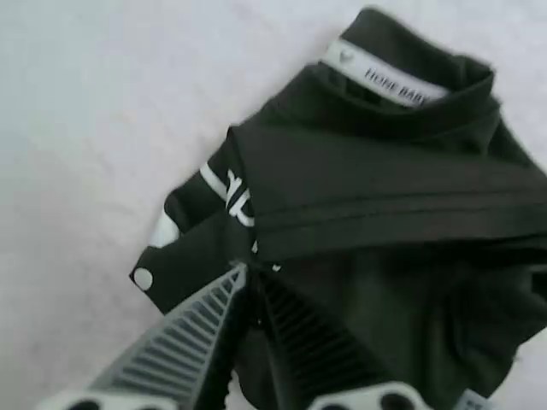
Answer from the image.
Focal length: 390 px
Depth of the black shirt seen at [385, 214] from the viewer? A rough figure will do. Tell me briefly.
Approximately 142 millimeters.
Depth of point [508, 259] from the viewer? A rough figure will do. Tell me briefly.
Approximately 145 millimeters.
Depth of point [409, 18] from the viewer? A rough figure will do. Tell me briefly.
Approximately 173 millimeters.
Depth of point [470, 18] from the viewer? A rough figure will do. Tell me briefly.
Approximately 171 millimeters.
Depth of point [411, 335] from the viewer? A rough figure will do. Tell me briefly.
Approximately 160 millimeters.
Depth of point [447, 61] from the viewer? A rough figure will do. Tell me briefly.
Approximately 143 millimeters.
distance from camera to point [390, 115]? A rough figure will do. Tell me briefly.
Maybe 145 millimeters.
